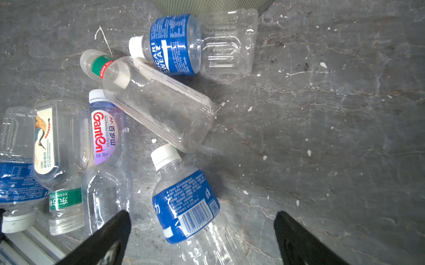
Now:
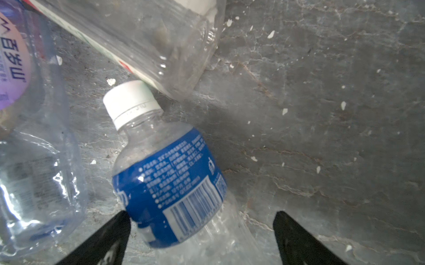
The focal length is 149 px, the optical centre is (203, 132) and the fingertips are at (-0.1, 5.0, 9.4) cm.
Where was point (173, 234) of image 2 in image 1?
[182, 232]
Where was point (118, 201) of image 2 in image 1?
[152, 220]
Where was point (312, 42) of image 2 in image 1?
[278, 112]
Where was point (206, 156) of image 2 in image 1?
[204, 187]
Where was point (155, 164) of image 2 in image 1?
[174, 189]
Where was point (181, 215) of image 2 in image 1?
[187, 219]
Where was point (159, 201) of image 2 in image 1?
[175, 210]
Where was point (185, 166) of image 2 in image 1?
[190, 192]
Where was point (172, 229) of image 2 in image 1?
[182, 229]
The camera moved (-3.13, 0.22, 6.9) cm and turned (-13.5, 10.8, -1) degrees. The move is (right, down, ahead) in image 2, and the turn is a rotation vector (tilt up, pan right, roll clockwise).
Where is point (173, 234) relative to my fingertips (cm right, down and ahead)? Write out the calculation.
Same point in image 1: (182, 232)
Lens distortion: small, but non-square pixels can throw off triangulation
Depth ≈ 7.6 cm
Right of the camera ≈ -1.5 cm
Down from the camera ≈ 4.9 cm
From the fingertips = (right, down, depth) − fingertips = (-1.5, 4.9, 7.6) − (-0.1, 5.0, 9.4) = (-1.4, -0.1, -1.8) cm
Between the fingers? yes
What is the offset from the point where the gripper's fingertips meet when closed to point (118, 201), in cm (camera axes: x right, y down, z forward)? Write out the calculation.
Same point in image 1: (152, 220)
Lens distortion: small, but non-square pixels can throw off triangulation
Depth ≈ 14.4 cm
Right of the camera ≈ -8.2 cm
Down from the camera ≈ 6.2 cm
From the fingertips = (right, down, depth) − fingertips = (-8.2, 6.2, 14.4) − (-0.1, 5.0, 9.4) = (-8.1, 1.2, 5.0) cm
Between the fingers? no
